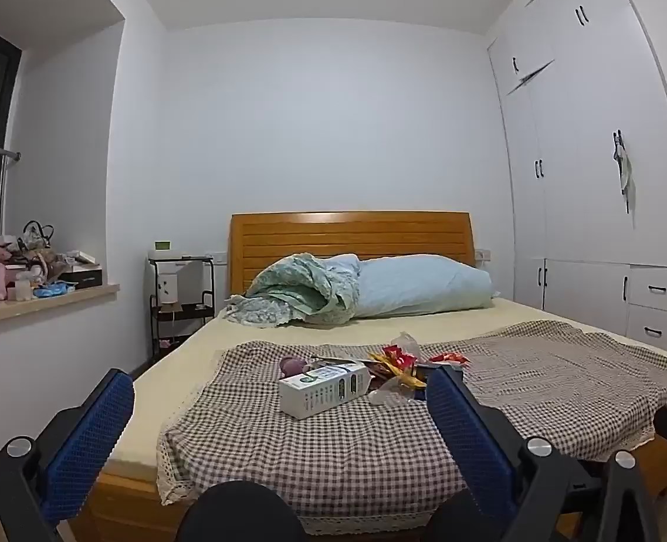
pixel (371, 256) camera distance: 2.51 m
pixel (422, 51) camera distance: 2.57 m
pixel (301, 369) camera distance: 0.88 m
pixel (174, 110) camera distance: 2.37 m
